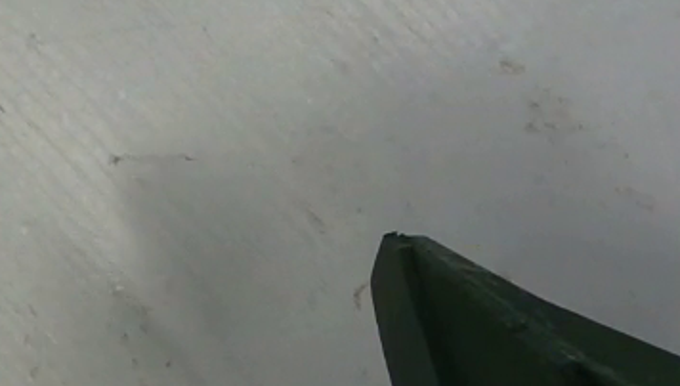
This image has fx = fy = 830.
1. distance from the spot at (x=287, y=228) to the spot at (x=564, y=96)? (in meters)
About 0.066 metres
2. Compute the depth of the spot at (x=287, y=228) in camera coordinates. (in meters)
About 0.194 metres
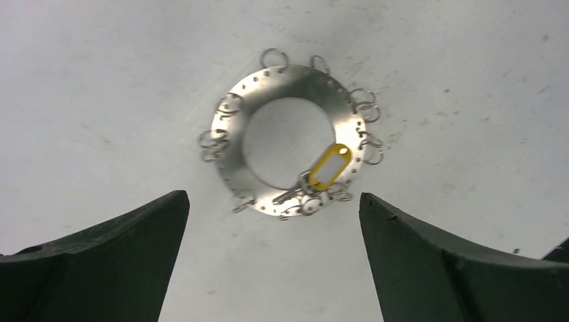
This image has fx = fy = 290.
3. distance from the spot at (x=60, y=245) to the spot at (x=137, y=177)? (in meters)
About 0.199 metres
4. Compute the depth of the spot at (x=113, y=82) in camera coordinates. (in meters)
About 0.242 metres
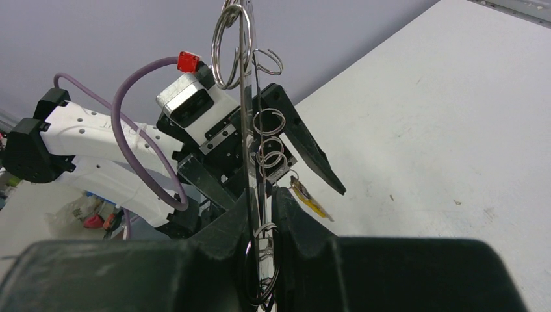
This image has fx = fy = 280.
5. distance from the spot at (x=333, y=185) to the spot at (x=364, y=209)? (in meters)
About 0.241 metres
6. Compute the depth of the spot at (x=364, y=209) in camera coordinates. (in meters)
About 0.474 metres
